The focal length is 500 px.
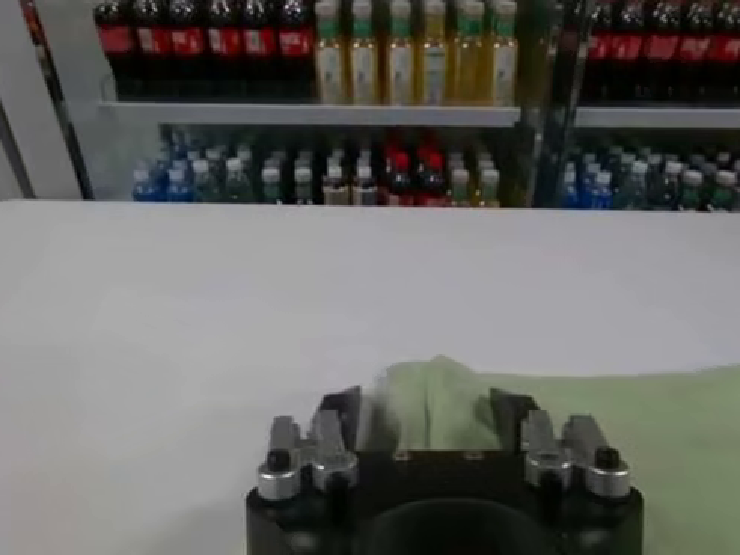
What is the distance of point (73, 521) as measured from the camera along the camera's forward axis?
19.3cm

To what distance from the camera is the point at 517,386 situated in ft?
0.798

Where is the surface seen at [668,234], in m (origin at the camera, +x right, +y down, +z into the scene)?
(0.232, -0.033, 0.369)

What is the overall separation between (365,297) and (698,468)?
191mm

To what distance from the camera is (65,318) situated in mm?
296

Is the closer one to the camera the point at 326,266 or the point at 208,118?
the point at 326,266

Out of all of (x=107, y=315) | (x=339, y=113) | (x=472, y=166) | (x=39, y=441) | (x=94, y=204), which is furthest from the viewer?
(x=472, y=166)

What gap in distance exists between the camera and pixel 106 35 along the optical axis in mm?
1013

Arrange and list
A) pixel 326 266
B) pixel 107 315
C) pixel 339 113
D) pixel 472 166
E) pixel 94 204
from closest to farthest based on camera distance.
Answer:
pixel 107 315 < pixel 326 266 < pixel 94 204 < pixel 339 113 < pixel 472 166

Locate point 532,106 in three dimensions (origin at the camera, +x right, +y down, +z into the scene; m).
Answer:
(0.333, -0.349, 0.991)

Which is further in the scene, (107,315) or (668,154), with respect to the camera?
(668,154)

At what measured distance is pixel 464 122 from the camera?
1055 millimetres

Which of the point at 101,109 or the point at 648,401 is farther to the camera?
the point at 101,109

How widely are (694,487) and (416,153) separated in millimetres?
1045

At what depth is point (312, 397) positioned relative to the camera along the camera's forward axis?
241mm

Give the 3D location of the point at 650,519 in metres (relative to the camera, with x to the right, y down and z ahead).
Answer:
(0.109, 0.094, 0.184)

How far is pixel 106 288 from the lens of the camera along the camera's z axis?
0.319 meters

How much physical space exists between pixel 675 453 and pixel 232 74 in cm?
106.9

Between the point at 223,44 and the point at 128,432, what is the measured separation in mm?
973

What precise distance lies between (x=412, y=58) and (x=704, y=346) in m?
0.907

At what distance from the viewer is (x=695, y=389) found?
0.778 ft

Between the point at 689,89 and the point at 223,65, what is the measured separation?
39.67 inches

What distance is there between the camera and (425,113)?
1036 millimetres
